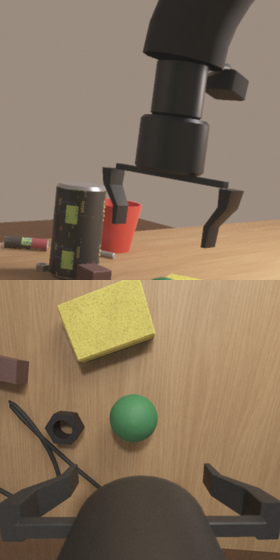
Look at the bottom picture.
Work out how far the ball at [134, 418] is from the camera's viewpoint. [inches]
I'd say 7.6 inches.

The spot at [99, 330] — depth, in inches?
It's roughly 7.9 inches from the lens.

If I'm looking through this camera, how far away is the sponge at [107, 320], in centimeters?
The depth is 19.9 centimeters.

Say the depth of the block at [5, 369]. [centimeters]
Its depth is about 21.5 centimeters.

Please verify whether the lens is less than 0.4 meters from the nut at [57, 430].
Yes

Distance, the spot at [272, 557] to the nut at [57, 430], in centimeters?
Close to 197.1 centimeters.

